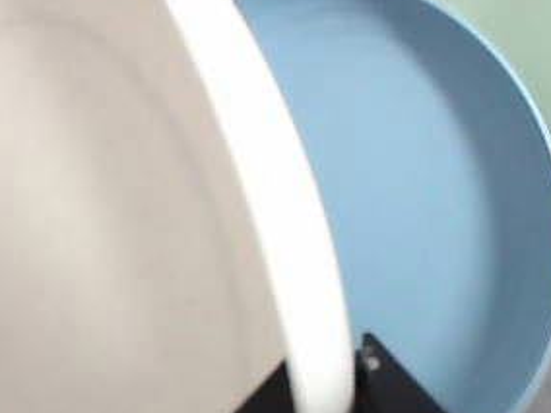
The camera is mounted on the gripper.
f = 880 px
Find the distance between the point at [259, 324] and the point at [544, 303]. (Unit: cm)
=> About 16.7 cm.
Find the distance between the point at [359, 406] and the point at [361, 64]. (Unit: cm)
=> About 24.1 cm.
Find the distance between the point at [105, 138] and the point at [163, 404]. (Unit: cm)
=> About 5.3 cm.
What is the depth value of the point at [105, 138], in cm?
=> Around 17.4 cm.
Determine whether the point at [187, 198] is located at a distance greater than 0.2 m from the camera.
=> No.
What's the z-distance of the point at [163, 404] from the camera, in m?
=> It's 0.173 m away.
